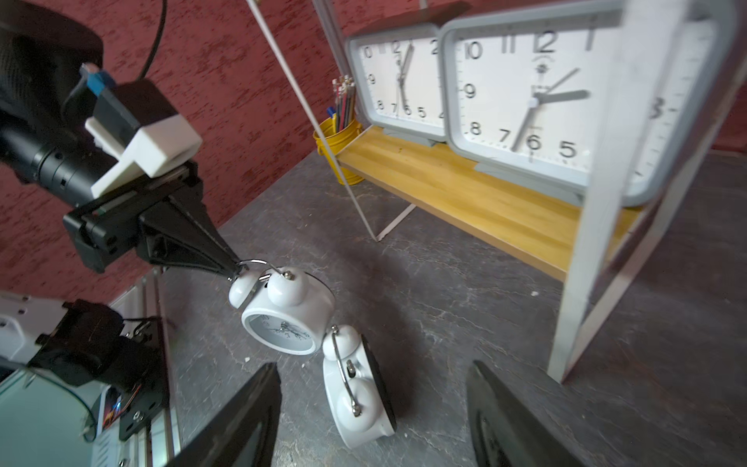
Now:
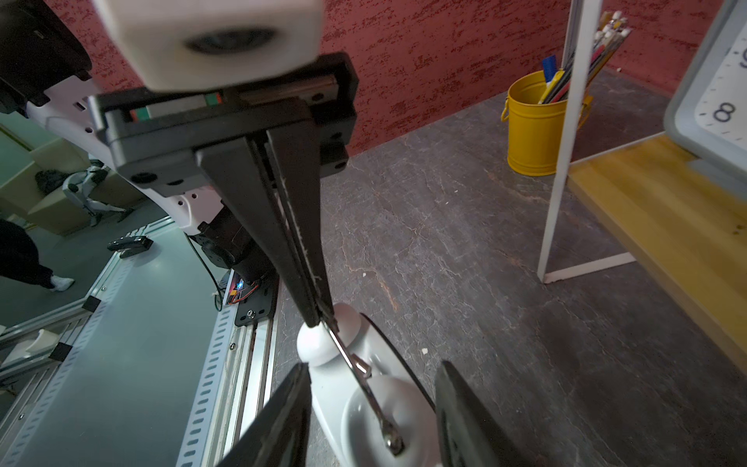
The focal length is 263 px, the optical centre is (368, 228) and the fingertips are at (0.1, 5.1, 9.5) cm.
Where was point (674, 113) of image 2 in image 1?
[367, 112]
